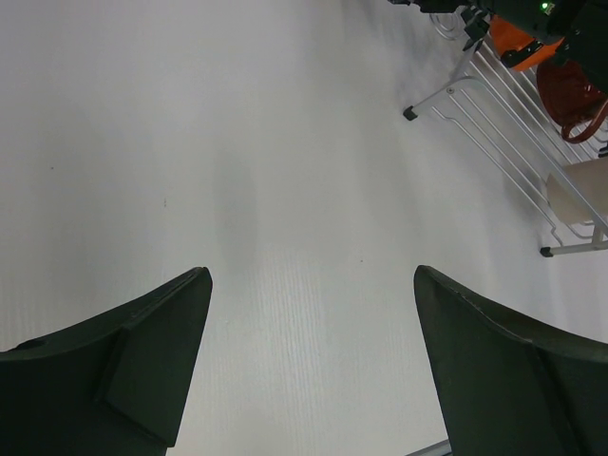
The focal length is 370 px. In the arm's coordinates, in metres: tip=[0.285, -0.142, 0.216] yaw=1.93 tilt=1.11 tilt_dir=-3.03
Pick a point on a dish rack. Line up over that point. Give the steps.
Dish rack: at (463, 104)
Where the gripper would land: (211, 287)
Gap right in the picture ≈ 0.318 m
Gap up in the picture ≈ 0.246 m
Picture right, in the arm's axes = (cos(yaw), sin(yaw)) = (cos(1.93), sin(1.93)) = (-0.352, 0.936)
Picture up, in the arm's axes = (-sin(yaw), cos(yaw)) = (-0.936, -0.352)
Move = gap right × picture right + gap up × picture up = 0.318 × (-0.352, 0.936) + 0.246 × (-0.936, -0.352) = (-0.342, 0.211) m
Goal = tip + move = (0.285, -0.142) + (-0.342, 0.211) = (-0.057, 0.069) m
Distance to move = √((-0.342)² + 0.211²) = 0.402 m
Already lined up (within 0.02 m)? 0.402 ≥ 0.02, so no
